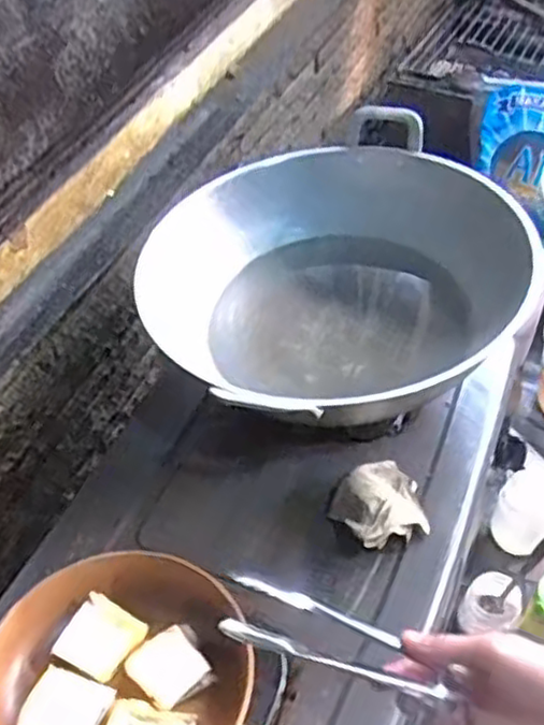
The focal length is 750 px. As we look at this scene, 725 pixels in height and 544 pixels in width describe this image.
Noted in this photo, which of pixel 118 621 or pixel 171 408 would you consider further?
pixel 171 408

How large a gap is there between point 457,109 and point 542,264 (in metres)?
0.485

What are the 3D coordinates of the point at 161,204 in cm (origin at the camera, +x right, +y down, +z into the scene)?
(-13.9, -19.9, 99.2)

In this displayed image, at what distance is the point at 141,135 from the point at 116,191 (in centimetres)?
8.8

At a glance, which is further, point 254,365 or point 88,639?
point 254,365

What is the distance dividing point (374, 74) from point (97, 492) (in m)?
1.169

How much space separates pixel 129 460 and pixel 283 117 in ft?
2.235

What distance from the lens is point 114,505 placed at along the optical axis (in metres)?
0.822

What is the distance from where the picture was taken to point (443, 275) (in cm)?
91.3

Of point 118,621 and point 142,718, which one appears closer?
point 142,718

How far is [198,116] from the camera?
104.3cm

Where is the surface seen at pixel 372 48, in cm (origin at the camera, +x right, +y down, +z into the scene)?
(21.0, -64.3, 159.4)

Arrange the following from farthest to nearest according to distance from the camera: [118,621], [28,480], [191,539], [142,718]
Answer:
[28,480] → [191,539] → [118,621] → [142,718]

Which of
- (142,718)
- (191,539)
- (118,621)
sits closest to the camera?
(142,718)

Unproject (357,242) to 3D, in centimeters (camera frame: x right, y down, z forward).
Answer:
(10.9, -15.1, 96.3)

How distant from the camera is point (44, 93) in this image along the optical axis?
800 mm

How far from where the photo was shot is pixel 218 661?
65.2 centimetres

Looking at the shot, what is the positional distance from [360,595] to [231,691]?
5.97 inches

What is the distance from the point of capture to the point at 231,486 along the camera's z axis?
83.1 cm

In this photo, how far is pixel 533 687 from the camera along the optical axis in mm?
452

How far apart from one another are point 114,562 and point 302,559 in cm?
19.1

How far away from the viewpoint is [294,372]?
870 mm

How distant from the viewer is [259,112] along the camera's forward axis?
1.194 metres
